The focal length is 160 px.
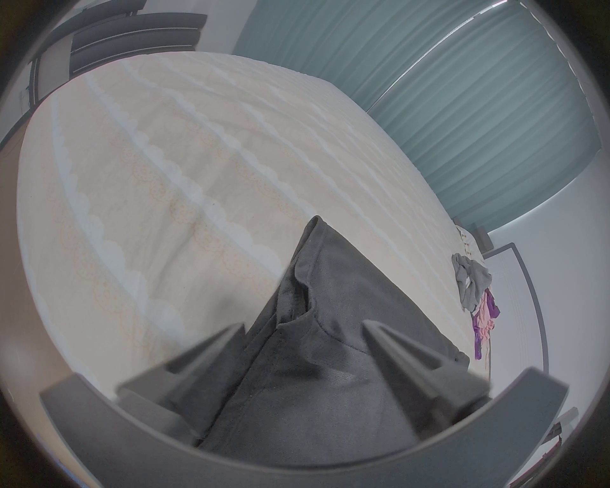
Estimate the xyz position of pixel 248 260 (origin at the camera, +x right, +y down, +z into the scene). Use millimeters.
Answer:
(-42, 13, 121)

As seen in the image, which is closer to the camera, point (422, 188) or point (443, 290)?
point (443, 290)

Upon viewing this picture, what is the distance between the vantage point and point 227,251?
11.5cm

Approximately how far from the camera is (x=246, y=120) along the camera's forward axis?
0.616 ft

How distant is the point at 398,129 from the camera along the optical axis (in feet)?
3.709

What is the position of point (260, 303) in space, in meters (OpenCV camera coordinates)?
(-0.031, 0.043, 0.113)

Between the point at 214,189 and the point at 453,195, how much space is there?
195.1cm

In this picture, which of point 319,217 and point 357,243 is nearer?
point 319,217

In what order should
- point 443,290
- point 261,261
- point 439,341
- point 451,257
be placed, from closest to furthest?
point 261,261 < point 439,341 < point 443,290 < point 451,257

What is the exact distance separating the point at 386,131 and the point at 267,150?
5.058 feet

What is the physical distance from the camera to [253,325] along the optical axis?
10.3cm

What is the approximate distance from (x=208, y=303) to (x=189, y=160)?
0.126 m

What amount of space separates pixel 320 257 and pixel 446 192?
184.1 cm

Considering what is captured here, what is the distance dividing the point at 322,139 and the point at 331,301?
0.950 feet

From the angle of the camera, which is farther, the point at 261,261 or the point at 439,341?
the point at 439,341

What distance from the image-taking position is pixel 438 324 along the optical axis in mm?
254

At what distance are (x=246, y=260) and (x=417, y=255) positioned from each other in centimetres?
33.5

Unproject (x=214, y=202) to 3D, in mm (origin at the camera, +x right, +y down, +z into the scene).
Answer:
(-73, -34, 123)

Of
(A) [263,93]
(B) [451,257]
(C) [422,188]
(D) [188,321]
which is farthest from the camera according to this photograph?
(C) [422,188]

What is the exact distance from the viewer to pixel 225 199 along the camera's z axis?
0.424 feet

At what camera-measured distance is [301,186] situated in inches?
7.45

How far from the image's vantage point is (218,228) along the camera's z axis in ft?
0.384

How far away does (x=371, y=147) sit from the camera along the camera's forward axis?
0.451 m
